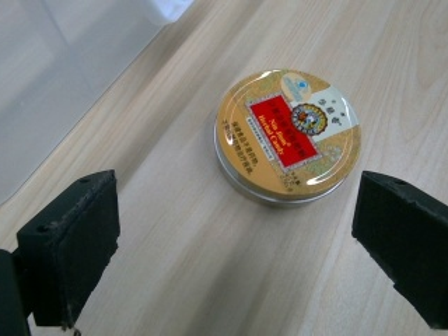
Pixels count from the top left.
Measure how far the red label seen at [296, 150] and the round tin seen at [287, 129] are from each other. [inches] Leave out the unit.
0.5
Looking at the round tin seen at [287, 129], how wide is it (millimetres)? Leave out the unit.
70
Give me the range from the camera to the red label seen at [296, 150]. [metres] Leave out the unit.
0.142
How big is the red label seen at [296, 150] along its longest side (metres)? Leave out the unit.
0.035
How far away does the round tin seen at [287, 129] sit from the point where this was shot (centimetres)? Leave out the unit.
14.7
